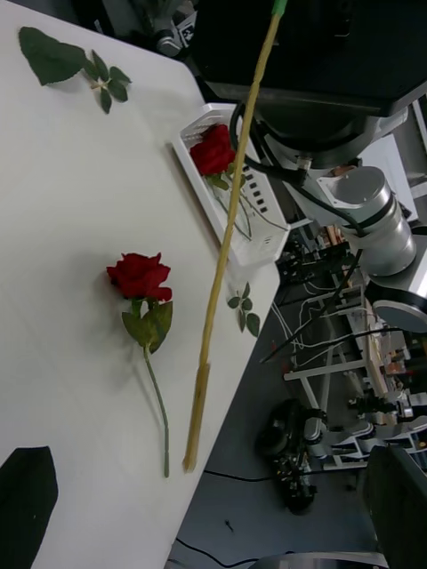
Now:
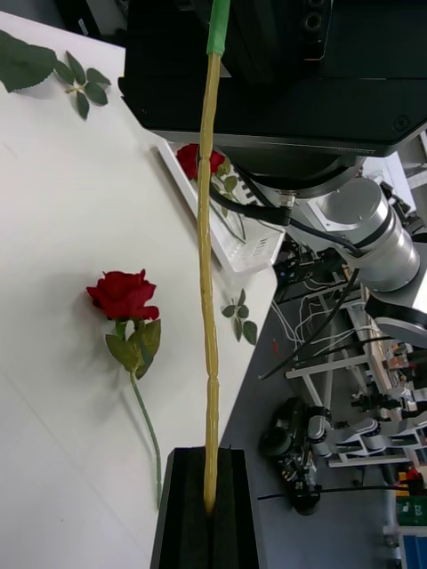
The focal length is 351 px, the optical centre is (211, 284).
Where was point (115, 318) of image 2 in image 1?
[131, 297]
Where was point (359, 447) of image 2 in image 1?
[354, 450]
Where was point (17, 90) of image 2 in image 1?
[49, 83]
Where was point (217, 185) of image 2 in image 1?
[226, 182]
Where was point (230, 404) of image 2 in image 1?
[233, 389]
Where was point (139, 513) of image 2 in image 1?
[148, 477]
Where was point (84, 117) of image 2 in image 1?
[106, 112]
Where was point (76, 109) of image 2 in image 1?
[100, 104]
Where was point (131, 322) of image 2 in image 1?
[145, 302]
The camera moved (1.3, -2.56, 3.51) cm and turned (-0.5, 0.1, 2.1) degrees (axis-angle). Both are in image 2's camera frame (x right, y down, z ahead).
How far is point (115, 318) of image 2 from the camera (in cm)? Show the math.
In image 1: (131, 297)
Lens distortion: small
Corrected for the turn = (131, 297) rotated by (0.5, -0.1, -2.1) degrees = (131, 297)
Parallax in y = 297 - 318 = -21 px
Pixels from centre = 297 - 284 = 13 px
Depth = (focal length × move down - pixels from centre × move ahead) / parallax = (351 × (-2.56) - 13 × 3.51) / (-21) = (-898.56 - 45.63) / (-21) = -944.19 / (-21) = 45.0 cm
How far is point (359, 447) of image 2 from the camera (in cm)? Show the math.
In image 1: (354, 450)
Lens distortion: small
Corrected for the turn = (354, 450) rotated by (0.5, -0.1, -2.1) degrees = (359, 441)
Parallax in y = 441 - 447 = -6 px, too small to triangulate
Estimated depth ≈ 217.0 cm
